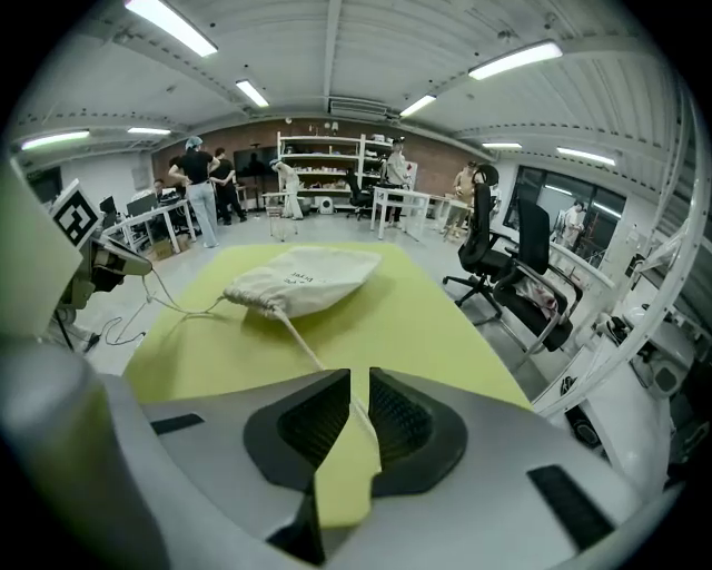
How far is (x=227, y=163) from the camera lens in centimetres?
230.0

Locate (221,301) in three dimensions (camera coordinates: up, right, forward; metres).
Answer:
(-0.024, -0.254, 0.268)

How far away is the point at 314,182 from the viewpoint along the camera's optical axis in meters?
3.939

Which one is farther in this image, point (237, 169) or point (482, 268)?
point (237, 169)

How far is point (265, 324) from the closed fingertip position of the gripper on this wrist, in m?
0.188

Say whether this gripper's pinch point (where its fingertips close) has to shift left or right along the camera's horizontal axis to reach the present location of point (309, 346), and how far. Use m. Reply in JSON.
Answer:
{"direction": "left", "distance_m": 0.058}

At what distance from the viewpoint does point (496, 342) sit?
1060 mm

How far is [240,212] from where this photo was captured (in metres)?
3.116

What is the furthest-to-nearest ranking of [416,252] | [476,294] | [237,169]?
[237,169] > [416,252] > [476,294]

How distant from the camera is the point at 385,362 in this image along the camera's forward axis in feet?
0.692

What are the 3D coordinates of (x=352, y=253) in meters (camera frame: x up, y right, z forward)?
(0.083, -0.011, 0.396)

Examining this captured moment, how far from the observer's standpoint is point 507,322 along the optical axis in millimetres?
1239

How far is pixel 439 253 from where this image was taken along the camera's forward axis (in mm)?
2462

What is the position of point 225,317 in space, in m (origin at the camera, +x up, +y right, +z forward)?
(-0.050, -0.221, 0.240)

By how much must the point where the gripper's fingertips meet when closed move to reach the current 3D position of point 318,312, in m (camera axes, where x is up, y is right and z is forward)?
(0.012, -0.057, 0.171)

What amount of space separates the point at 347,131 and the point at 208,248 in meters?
4.192

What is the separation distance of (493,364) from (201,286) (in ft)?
1.937

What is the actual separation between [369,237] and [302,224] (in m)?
1.437

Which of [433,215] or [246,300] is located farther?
[433,215]

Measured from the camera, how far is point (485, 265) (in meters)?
1.108

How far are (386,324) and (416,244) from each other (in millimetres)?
2702

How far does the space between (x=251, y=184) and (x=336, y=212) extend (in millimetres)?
2513

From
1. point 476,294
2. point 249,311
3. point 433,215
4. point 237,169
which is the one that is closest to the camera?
point 249,311

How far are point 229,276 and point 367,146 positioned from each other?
480.4 centimetres

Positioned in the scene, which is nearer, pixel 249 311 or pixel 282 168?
pixel 249 311

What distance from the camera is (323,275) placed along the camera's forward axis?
0.365 meters

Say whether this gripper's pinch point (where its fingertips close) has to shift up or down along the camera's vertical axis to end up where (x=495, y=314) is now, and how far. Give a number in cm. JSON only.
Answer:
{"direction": "down", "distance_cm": 18.2}
